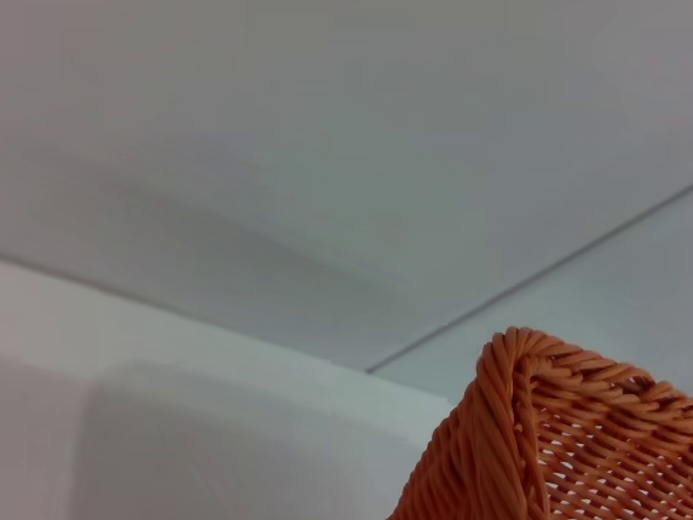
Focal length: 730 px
Q1. The surface at (155, 117) closer than the surface at (219, 253)?
A1. Yes

Q2. Give me the difference in range between the surface at (290, 287) and the surface at (155, 519), the first being farther.
A2. 7.5 cm farther.

Q3. What distance separates the surface at (598, 213) from the camera?
A3. It's 39.6 cm away.

Q4. Can you estimate how far the surface at (276, 79) is from the surface at (290, 287)?
A4. Around 14.1 cm, point to point.

Q5. From where this photo was taken, how far away is the surface at (276, 79)?
A5. Roughly 27.5 cm from the viewpoint.

Q6. Can you tell how far the surface at (178, 379) is from the camera?
A6. The surface at (178, 379) sits about 36.8 cm away.

